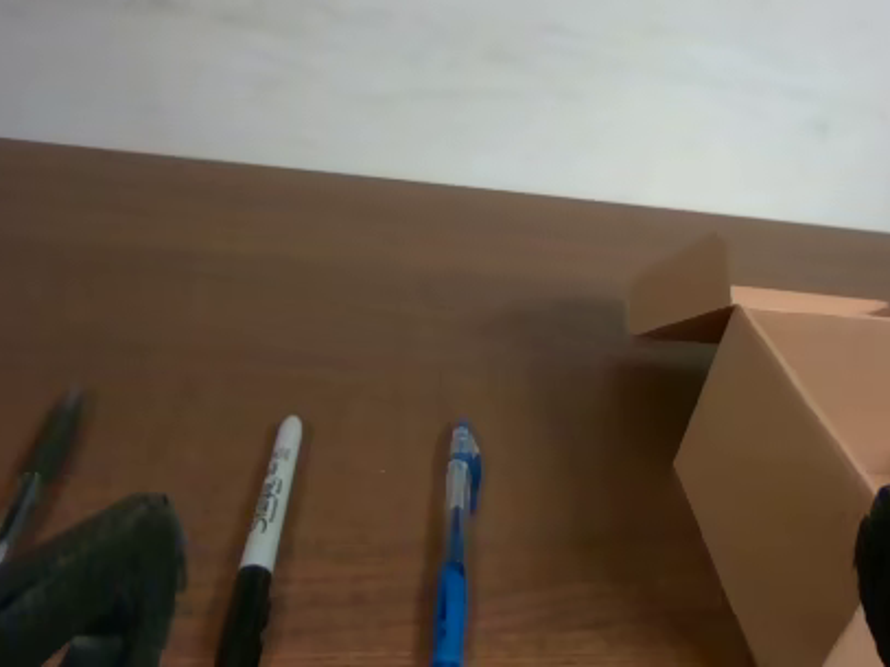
What's the left-right and up-down distance between where the gripper is pointing and the marker at pixel 250,609? Answer in cm. Roughly is fine.
left: 10, down: 14

how far ahead along the gripper direction is the marker at pixel 250,609
Answer in cm. Roughly is fine.
10

How much left-right adjustment before the fingers are lined up with the blue pen? Answer in cm. Roughly is fine.
left: 3

Approach-axis distance from fingertips to the blue pen, please. Answer in cm. Roughly is fine.
19

